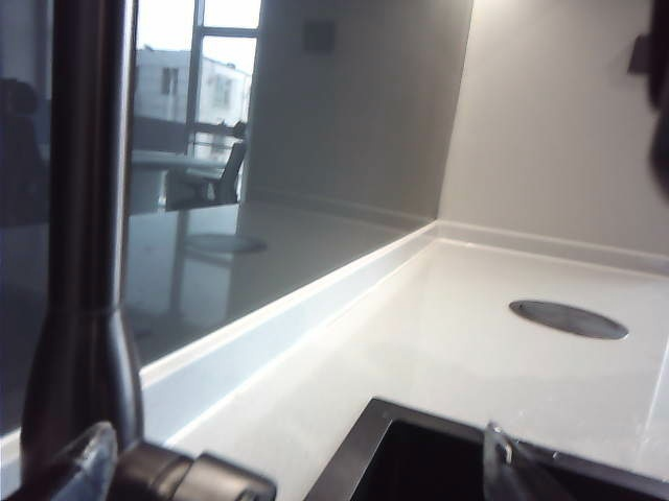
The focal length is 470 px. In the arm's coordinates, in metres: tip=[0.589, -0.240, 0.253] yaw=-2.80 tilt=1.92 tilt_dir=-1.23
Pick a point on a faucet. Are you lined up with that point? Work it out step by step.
Faucet: pixel (85, 373)
Where the gripper would land, going straight down: below the picture
Gap right in the picture ≈ -0.078 m
Gap up in the picture ≈ 0.066 m
Picture right, in the arm's axes = (cos(yaw), sin(yaw)) = (cos(-2.80), sin(-2.80)) = (-0.942, -0.335)
Picture up, in the arm's axes = (-sin(yaw), cos(yaw)) = (0.335, -0.942)
Move = gap right × picture right + gap up × picture up = -0.078 × (-0.942, -0.335) + 0.066 × (0.335, -0.942) = (0.096, -0.036) m
Goal = tip + move = (0.589, -0.240) + (0.096, -0.036) = (0.685, -0.276) m
Distance to move = √(0.096² + (-0.036)²) = 0.103 m
Lined up (within 0.02 m)? 0.103 ≥ 0.02, so no
